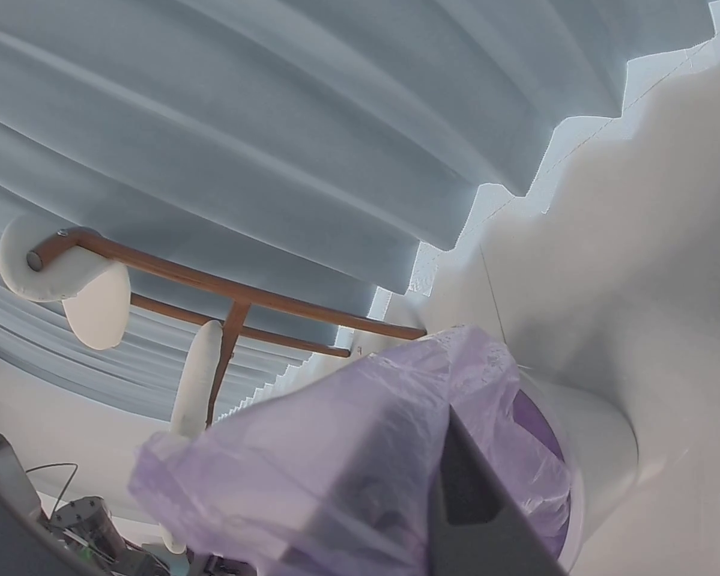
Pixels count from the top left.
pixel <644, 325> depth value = 29.4 cm
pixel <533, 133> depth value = 44.5 cm
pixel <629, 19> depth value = 25.0 cm
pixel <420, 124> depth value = 41.7 cm
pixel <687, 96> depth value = 24.4 cm
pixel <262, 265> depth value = 73.1 cm
